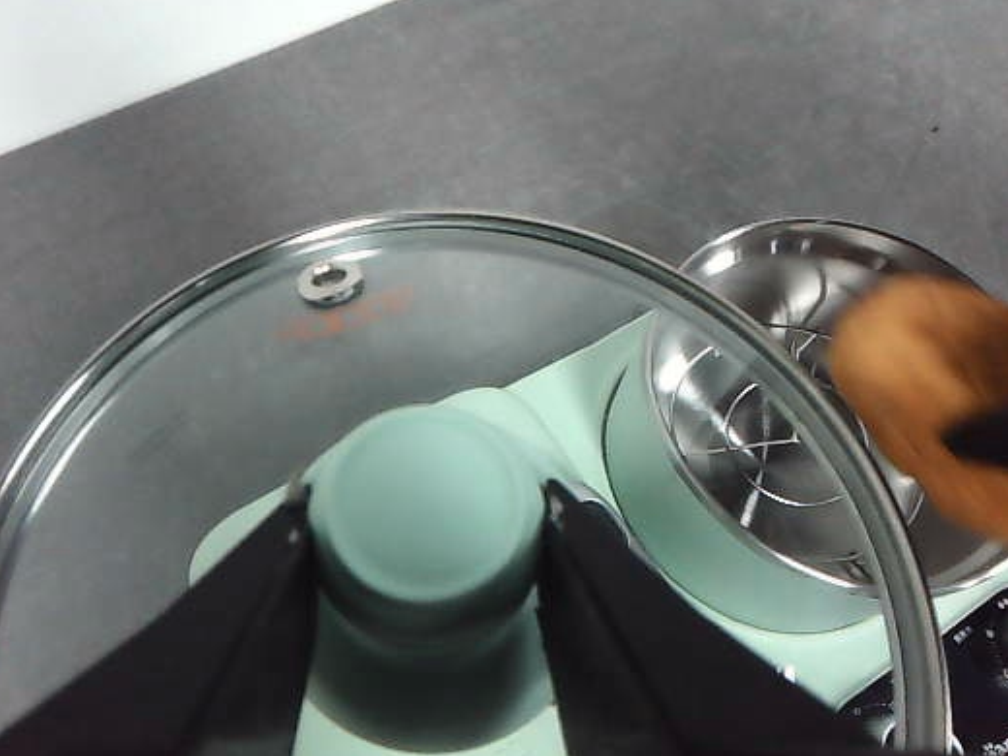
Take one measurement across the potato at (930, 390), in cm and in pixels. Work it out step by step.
Actual span ≈ 7.9 cm
Endpoints: (930, 276), (930, 497)
Span in the image = 497 - 276 = 221 px
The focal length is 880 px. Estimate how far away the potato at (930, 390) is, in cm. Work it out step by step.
Distance from the camera = focal length × actual span / span in the image = 880 × 7.9 / 221 = 31.5 cm
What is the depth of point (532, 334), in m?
0.472
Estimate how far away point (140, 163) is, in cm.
56.3
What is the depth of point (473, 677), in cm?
11.5
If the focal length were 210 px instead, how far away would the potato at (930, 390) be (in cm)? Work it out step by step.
Distance from the camera = focal length × actual span / span in the image = 210 × 7.9 / 221 = 7.5 cm
